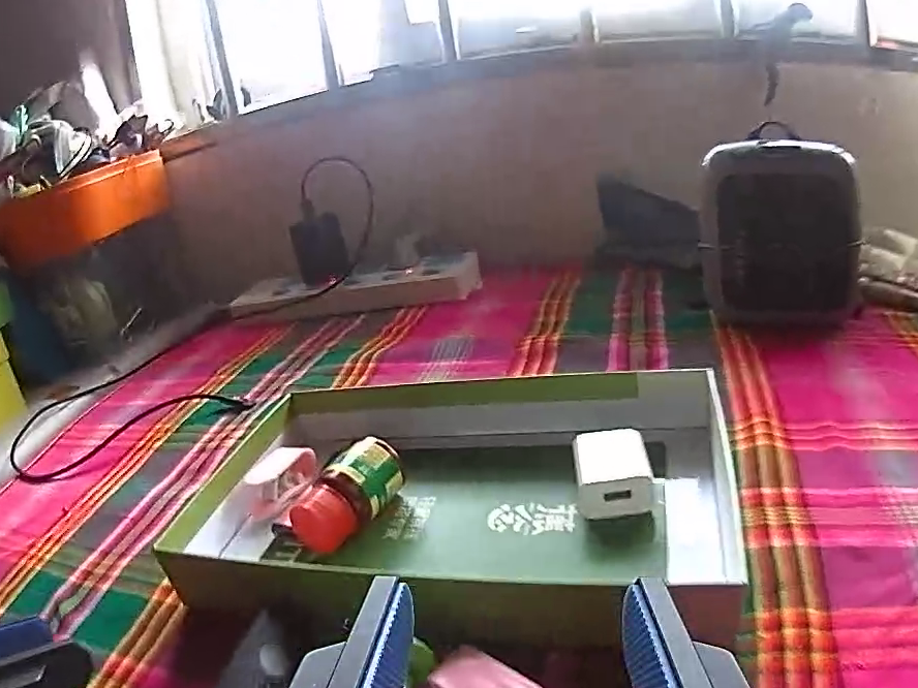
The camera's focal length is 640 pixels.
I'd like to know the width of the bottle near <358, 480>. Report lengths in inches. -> 1.2 in.
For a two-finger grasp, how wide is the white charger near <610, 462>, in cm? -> 3.2 cm.
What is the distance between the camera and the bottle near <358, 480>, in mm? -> 283 mm.
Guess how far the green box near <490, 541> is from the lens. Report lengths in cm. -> 27.8 cm.
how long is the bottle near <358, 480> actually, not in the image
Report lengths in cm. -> 6.2 cm.
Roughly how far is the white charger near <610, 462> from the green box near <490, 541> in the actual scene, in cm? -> 6.4 cm.
